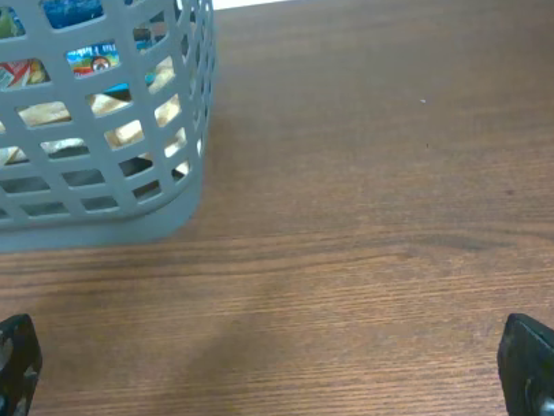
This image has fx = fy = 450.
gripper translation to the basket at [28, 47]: Left: 4.0 in, up: 1.7 in, forward: 4.5 in
